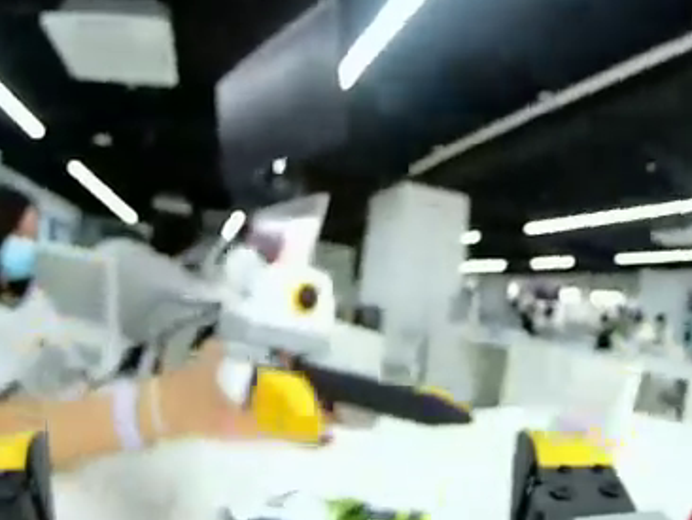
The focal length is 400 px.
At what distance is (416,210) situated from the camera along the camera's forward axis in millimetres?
4852

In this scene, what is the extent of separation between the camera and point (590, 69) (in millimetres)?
2472

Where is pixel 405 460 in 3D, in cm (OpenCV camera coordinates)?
(8.8, 26.6, 49.0)

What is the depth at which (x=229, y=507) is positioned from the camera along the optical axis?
0.998ft

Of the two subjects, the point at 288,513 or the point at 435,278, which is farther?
the point at 435,278

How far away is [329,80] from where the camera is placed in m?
0.816

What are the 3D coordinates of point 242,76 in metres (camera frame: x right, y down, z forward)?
(-0.291, -0.551, 1.084)

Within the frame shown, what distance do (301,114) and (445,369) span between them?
10.273ft

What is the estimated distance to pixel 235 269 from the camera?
12.12 inches

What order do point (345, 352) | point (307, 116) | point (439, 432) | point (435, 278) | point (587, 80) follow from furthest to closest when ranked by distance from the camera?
1. point (435, 278)
2. point (587, 80)
3. point (345, 352)
4. point (307, 116)
5. point (439, 432)

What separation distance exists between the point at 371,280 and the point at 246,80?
4.083 m

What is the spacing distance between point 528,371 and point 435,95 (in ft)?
8.022

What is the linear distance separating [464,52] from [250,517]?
10.557ft

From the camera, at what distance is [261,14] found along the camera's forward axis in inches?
98.51

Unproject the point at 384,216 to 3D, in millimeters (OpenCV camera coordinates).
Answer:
(499, -551, 5105)

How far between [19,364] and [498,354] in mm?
3290

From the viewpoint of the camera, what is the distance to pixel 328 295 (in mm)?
323

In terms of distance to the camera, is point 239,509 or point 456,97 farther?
point 456,97

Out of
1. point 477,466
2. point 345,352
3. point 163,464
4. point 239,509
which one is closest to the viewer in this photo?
point 239,509

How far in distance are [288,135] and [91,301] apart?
988 millimetres

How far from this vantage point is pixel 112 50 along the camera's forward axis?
2.372m

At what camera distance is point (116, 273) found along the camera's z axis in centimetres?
131.9

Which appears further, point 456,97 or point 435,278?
point 435,278
